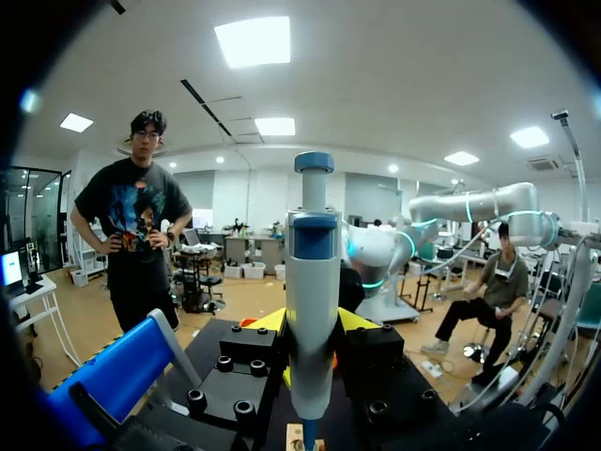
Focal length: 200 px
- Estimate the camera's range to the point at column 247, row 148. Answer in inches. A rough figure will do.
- 140 in
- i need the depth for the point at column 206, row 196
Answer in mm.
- 5122 mm
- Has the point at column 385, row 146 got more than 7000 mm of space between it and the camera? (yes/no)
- no
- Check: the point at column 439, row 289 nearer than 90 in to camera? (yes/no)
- no
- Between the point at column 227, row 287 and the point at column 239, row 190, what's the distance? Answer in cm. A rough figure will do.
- 307 cm
